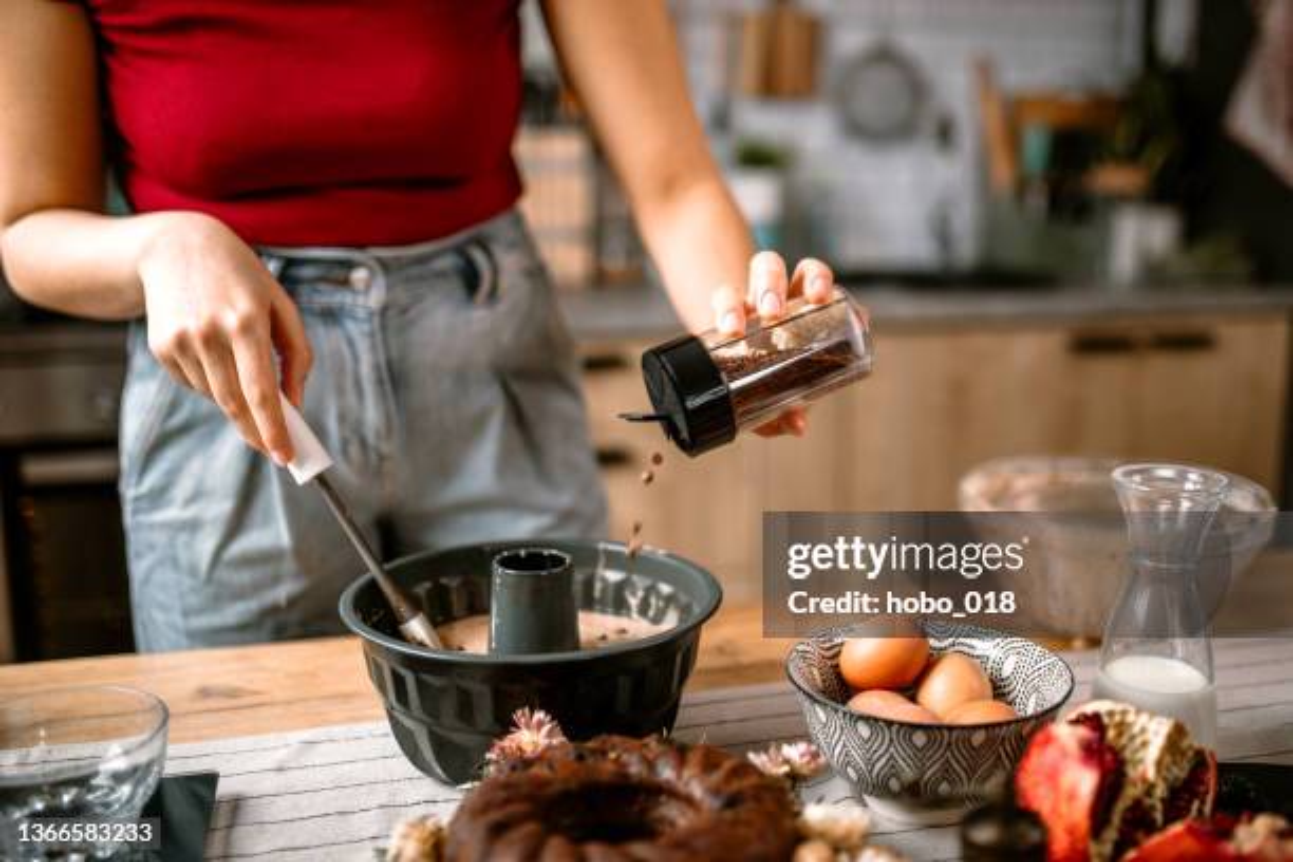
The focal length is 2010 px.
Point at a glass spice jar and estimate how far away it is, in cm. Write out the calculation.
Pixel: (755, 370)
Opposite edges: (624, 417), (869, 328)
Apparent span = √((869 - 624)² + (417 - 328)²) = 261 px
True span ≈ 16.0 cm
Distance = focal length · true span / apparent span = 2010 · 16.0 / 261 = 123.2 cm
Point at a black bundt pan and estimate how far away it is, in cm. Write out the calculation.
Pixel: (552, 681)
Opposite edges: (370, 677), (717, 609)
Apparent span = √((717 - 370)² + (677 - 609)²) = 354 px
True span ≈ 20.1 cm
Distance = focal length · true span / apparent span = 2010 · 20.1 / 354 = 114.1 cm
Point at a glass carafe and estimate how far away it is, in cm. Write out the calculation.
Pixel: (1163, 596)
Opposite edges: (1163, 713), (1167, 465)
Apparent span = √((1167 - 1163)² + (713 - 465)²) = 248 px
True span ≈ 14.1 cm
Distance = focal length · true span / apparent span = 2010 · 14.1 / 248 = 114.3 cm
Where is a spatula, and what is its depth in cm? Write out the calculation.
Pixel: (313, 474)
Opposite edges: (279, 396), (432, 647)
Apparent span = √((432 - 279)² + (647 - 396)²) = 294 px
True span ≈ 17.7 cm
Distance = focal length · true span / apparent span = 2010 · 17.7 / 294 = 121.0 cm
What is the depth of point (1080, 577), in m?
1.324
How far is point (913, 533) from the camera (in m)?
1.183
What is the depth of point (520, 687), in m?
1.115
